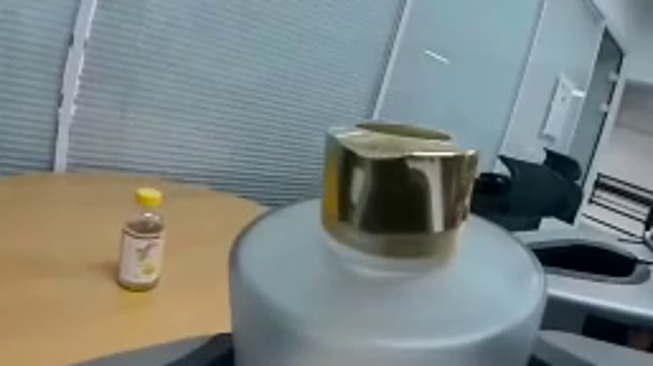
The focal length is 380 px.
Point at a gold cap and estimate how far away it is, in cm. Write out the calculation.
Location: (397, 184)
Opposite edges: (322, 183), (469, 198)
Size in pixels = √((469 − 322)² + (198 − 183)²) = 148 px
Real size ≈ 2.6 cm
Distance from the camera = focal length × real size / size in pixels = 380 × 2.6 / 148 = 6.7 cm
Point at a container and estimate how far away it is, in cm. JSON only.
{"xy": [143, 232], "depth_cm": 55.0}
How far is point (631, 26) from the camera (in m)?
3.342
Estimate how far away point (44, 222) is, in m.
0.633
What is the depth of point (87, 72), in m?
0.903
